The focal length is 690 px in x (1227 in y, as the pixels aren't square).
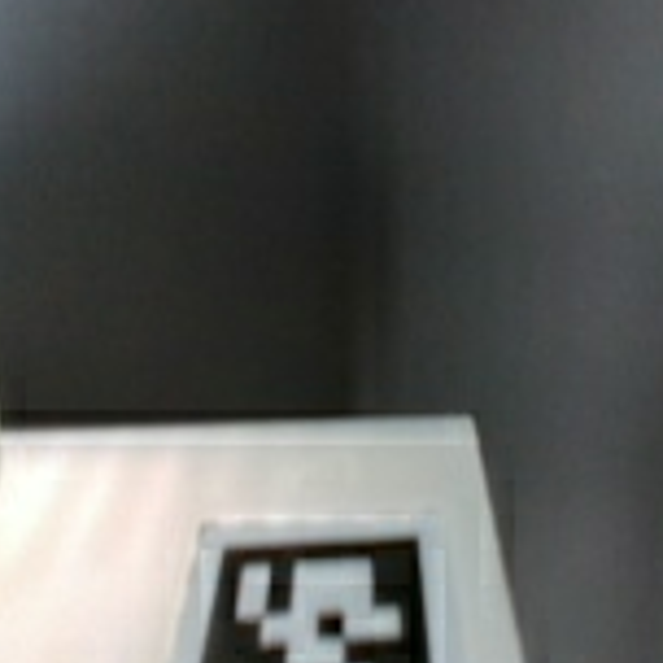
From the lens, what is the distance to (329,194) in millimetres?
100

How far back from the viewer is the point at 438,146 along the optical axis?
0.097 metres

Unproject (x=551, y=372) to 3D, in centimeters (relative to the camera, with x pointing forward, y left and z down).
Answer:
(10.3, -3.3, 0.4)

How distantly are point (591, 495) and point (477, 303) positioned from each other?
26 mm

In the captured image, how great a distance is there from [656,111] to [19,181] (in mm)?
90

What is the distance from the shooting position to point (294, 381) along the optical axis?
105mm

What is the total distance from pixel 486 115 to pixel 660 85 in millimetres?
24

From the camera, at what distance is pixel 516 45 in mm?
94

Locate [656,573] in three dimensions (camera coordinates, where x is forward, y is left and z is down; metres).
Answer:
(0.108, -0.053, 0.022)

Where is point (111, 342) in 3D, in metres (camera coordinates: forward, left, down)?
(0.106, 0.033, 0.001)

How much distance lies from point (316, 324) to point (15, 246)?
44 millimetres

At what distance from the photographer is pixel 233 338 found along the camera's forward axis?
0.104 m

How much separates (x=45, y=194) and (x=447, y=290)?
0.058m

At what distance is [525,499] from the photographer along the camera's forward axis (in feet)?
0.351

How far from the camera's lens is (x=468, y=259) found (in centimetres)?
10.0

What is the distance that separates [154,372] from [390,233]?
3.7 centimetres

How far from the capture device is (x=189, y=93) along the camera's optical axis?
98 millimetres

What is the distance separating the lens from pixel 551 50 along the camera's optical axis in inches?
3.69
